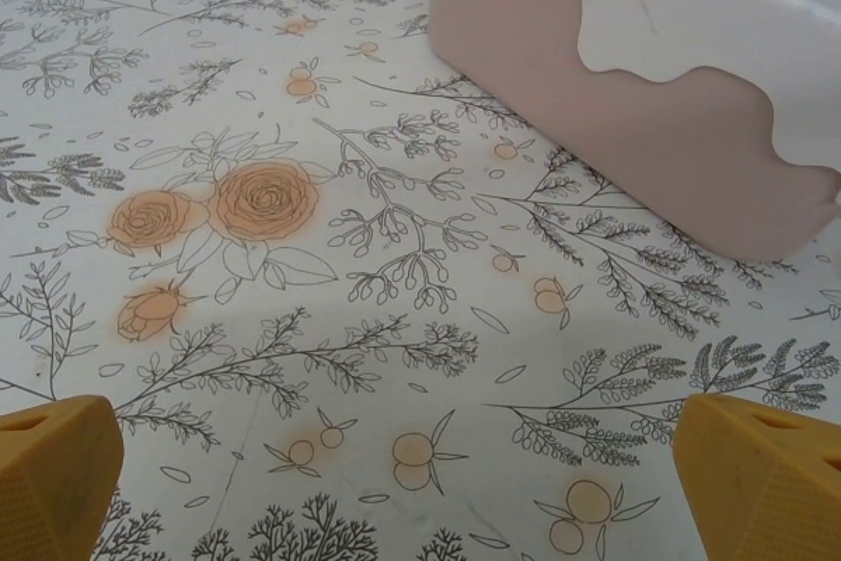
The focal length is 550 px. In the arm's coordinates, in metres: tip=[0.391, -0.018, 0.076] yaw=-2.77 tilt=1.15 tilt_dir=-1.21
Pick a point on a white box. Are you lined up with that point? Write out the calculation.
White box: pixel (645, 97)
Going straight down, the gripper lands at: (393, 510)
Error right in the image ≈ 0.082 m
Error up in the image ≈ 0.111 m
Image right, in the arm's axes = (cos(yaw), sin(yaw)) = (cos(-2.77), sin(-2.77)) = (-0.932, -0.363)
Image up, in the arm's axes = (-sin(yaw), cos(yaw)) = (0.363, -0.932)
Move = error right × image right + error up × image up = 0.082 × (-0.932, -0.363) + 0.111 × (0.363, -0.932) = (-0.036, -0.133) m
Target = tip + move = (0.391, -0.018) + (-0.036, -0.133) = (0.355, -0.151) m
Distance to move = √((-0.036)² + (-0.133)²) = 0.138 m
Lined up (within 0.02 m)? 0.138 ≥ 0.02, so no
